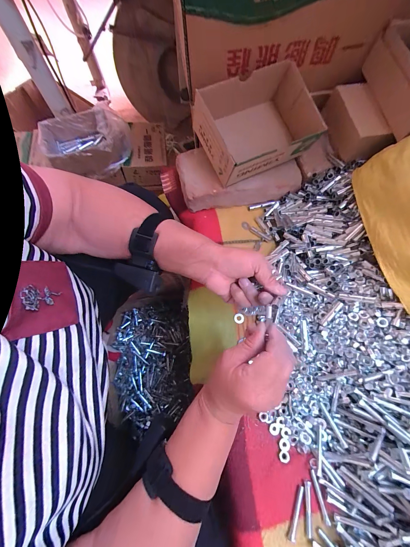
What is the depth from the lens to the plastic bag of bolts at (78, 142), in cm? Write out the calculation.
Edge pixels: (37, 143), (131, 143)
Physical size across the view ≈ 25.3 cm
Size in the image = 131 − 37 = 94 px
Focal length ≈ 230 px
Depth = focal length × physical size / size in the image = 230 × 25.3 / 94 = 61.9 cm
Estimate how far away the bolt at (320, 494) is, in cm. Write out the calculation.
Edge pixels: (311, 468), (328, 527)
Physical size across the view ≈ 8.0 cm
Size in the image = √((328 − 311)² + (527 − 468)²) = 61 px
Depth = focal length × physical size / size in the image = 230 × 8.0 / 61 = 30.2 cm
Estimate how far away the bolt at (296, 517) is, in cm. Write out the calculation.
Edge pixels: (300, 484), (290, 542)
Physical size across the view ≈ 7.5 cm
Size in the image = √((300 − 290)² + (542 − 484)²) = 59 px
Depth = focal length × physical size / size in the image = 230 × 7.5 / 59 = 29.2 cm
